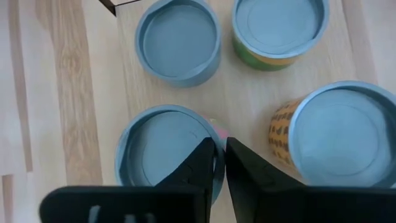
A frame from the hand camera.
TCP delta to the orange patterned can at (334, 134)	Right: 6.4 centimetres, up: 0.5 centimetres, forward: 0.4 centimetres
